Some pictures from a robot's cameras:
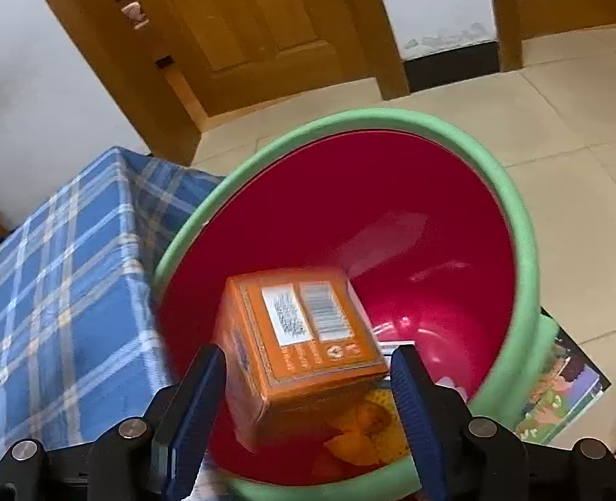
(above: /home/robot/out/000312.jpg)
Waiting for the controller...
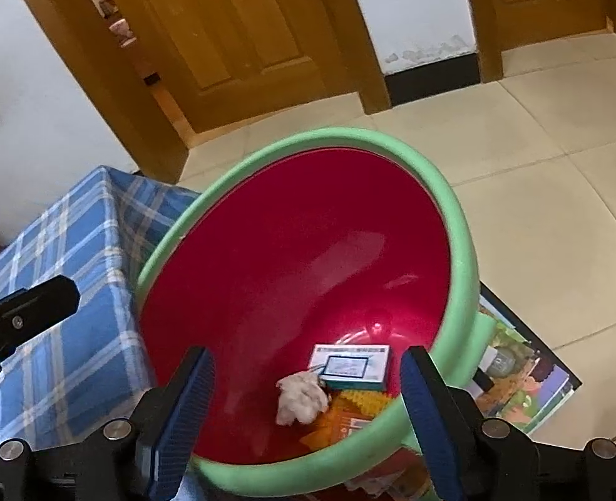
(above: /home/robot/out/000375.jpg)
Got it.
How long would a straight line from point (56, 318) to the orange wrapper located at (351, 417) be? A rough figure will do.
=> ~30 centimeters
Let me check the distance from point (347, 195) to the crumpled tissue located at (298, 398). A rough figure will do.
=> I'd say 21 centimeters.
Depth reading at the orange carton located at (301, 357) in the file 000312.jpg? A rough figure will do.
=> 12 centimeters.
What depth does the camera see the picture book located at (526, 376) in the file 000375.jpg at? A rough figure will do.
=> About 35 centimeters.
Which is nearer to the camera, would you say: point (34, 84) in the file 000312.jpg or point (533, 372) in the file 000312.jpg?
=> Point (533, 372) in the file 000312.jpg is in front.
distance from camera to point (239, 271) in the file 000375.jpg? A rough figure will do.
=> Looks like 35 centimeters.
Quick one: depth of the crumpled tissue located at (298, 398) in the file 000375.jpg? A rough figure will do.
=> 38 centimeters from the camera.
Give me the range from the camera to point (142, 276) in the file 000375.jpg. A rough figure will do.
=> I'd estimate 29 centimeters.
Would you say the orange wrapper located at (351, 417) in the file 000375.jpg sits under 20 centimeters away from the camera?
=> no
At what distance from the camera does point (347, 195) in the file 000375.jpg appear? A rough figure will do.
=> Approximately 31 centimeters.
